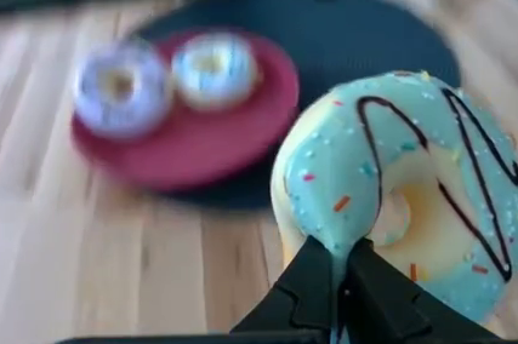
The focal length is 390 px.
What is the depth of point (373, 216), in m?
0.105
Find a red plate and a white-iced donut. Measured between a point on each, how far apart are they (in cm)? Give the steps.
Red plate: pixel (205, 144), depth ≈ 33.8 cm
White-iced donut: pixel (121, 84), depth ≈ 32.9 cm
Difference in the image plane ≈ 8.5 cm
Depth difference = 33.8 - 32.9 = 0.9 cm
Distance = sqrt(difference in the image plane^2 + depth difference^2) = sqrt(8.5^2 + 0.9^2) = 8.5 cm
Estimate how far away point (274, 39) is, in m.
0.460
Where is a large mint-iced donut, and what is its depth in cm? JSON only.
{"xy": [392, 141], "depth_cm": 11.4}
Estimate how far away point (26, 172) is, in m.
0.344
